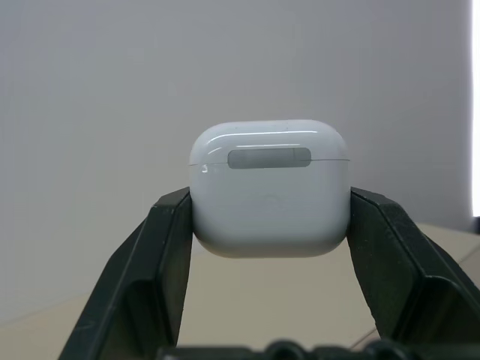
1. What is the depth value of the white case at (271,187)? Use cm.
8.7 cm.
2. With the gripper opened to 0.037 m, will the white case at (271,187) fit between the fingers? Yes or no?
No.
